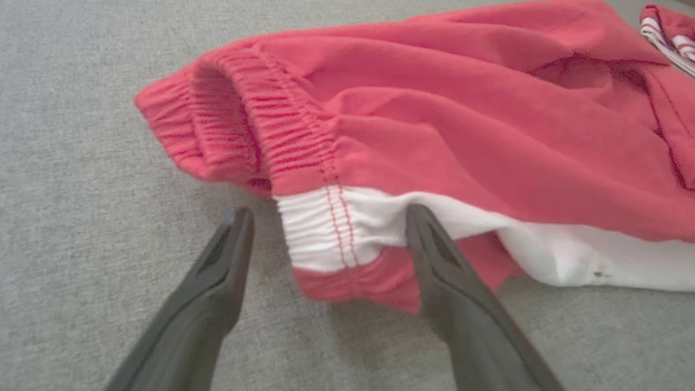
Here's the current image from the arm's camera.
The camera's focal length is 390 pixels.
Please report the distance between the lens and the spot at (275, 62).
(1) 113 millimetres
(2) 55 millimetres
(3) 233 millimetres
1
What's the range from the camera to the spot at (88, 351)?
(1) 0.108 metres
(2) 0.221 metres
1
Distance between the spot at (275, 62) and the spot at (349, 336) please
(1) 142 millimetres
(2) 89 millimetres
2
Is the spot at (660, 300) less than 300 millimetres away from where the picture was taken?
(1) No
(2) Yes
2
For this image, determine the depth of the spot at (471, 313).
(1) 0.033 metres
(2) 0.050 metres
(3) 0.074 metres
3
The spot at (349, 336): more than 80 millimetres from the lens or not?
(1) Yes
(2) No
1
